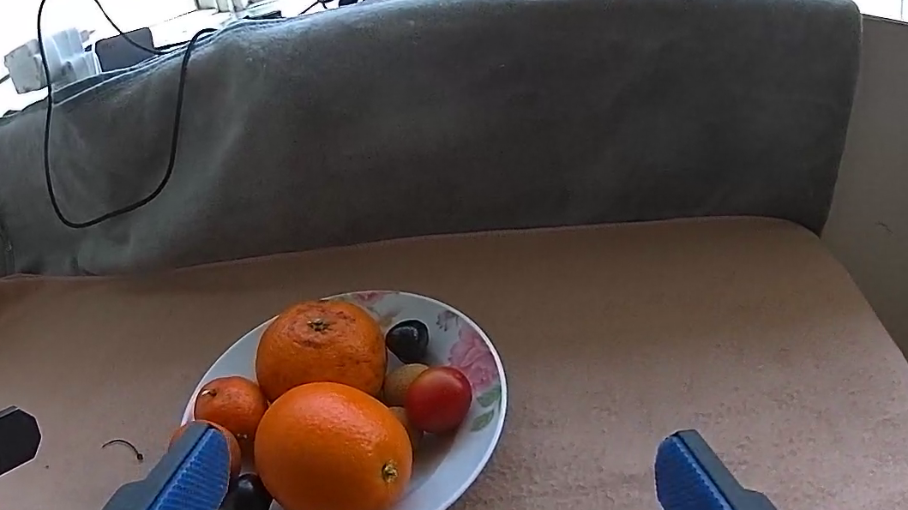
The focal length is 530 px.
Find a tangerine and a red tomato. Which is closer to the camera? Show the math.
Tangerine: at (332, 454), depth ≈ 19.7 cm
Red tomato: at (441, 393), depth ≈ 24.7 cm
Comparison: 19.7 < 24.7
Closer: tangerine
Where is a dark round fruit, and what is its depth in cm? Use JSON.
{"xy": [408, 339], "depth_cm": 29.1}
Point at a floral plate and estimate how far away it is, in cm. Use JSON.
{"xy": [451, 462], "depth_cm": 23.6}
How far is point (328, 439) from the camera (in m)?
0.199
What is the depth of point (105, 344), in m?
0.390
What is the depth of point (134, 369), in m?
0.358
